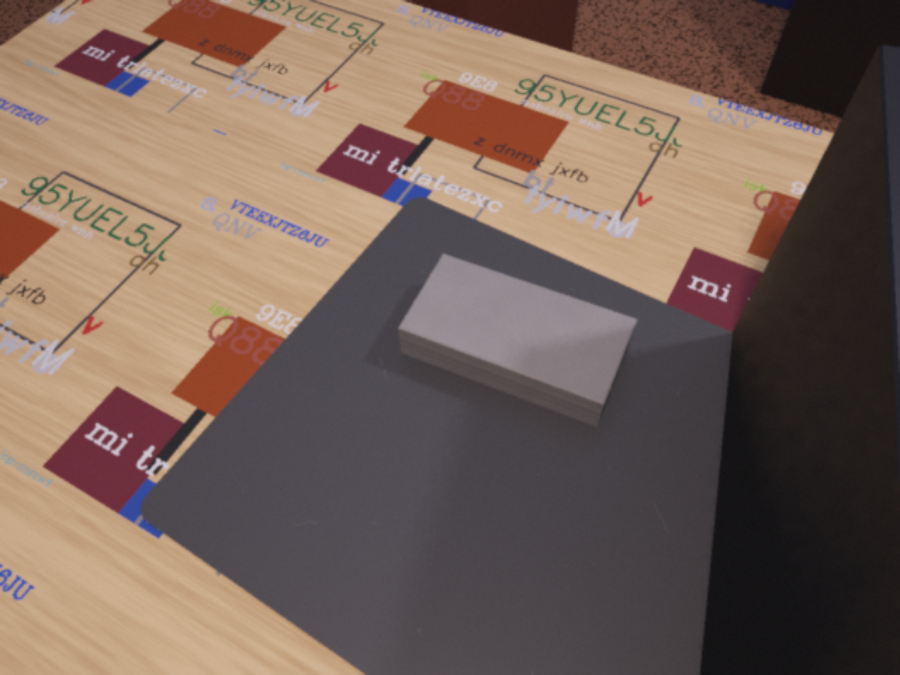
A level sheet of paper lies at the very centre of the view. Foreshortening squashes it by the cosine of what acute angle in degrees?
34°
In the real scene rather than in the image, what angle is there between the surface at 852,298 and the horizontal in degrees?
90°
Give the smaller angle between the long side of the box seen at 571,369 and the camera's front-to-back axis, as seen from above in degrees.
63°
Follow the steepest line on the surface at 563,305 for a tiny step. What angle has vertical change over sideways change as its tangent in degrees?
0°
